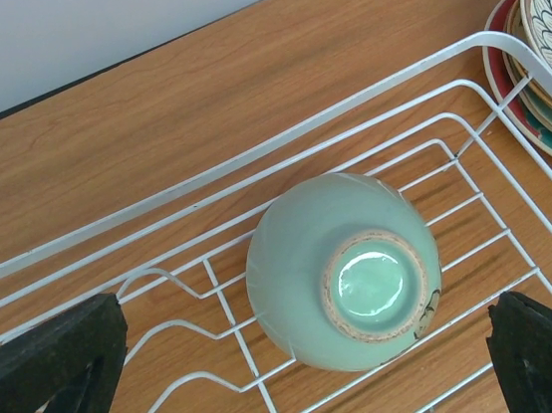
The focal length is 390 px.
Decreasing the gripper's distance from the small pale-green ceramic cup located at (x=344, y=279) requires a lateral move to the right.
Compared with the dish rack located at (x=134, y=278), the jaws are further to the right in the image.
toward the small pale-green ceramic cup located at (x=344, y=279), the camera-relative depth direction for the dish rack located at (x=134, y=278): closer
